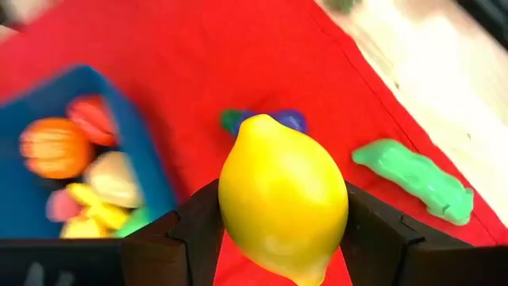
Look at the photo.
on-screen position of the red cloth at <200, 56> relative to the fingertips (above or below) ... Above.
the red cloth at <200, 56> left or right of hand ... Left.
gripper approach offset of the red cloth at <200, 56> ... 16.5 cm.
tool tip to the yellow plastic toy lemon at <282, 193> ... 3.3 cm.
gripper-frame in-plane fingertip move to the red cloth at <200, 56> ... Left 6.5 cm, up 5.2 cm.
